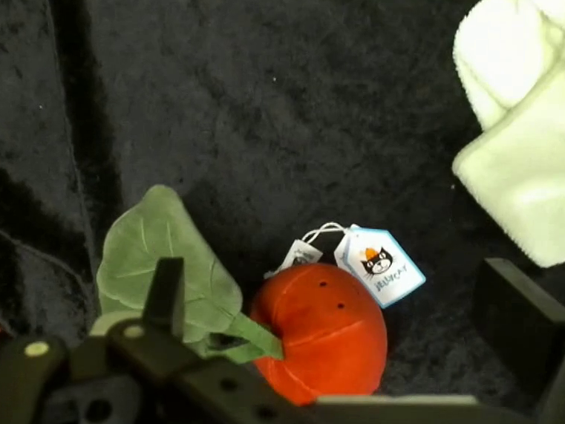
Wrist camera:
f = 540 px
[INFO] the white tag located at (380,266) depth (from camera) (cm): 34.2
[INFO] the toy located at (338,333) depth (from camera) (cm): 28.4
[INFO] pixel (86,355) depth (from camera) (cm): 11.2
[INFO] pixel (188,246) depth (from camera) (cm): 27.0
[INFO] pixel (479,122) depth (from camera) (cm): 31.7
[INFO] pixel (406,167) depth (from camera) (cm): 32.9
